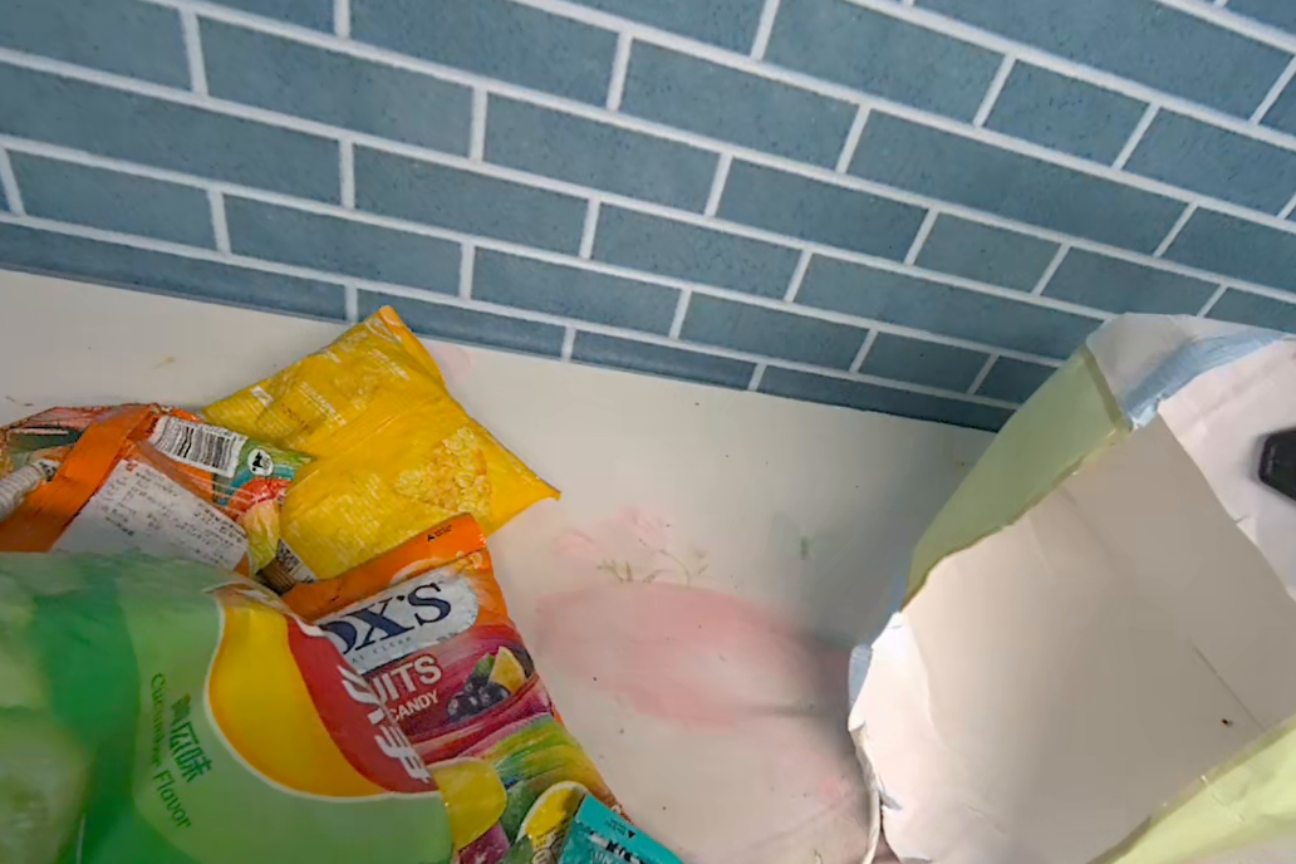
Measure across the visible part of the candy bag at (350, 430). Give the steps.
Real size ≈ 8.9 cm
Endpoints: (309, 357), (410, 535)
Apparent size = √((410 - 309)² + (535 - 357)²) = 205 px
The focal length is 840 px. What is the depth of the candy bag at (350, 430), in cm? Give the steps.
Depth = focal length · real size / apparent size = 840 · 8.9 / 205 = 36.5 cm
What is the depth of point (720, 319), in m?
0.52
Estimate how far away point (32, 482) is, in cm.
28.5
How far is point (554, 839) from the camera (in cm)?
31.1
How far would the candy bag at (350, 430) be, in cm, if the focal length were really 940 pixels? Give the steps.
Depth = focal length · real size / apparent size = 940 · 8.9 / 205 = 40.8 cm
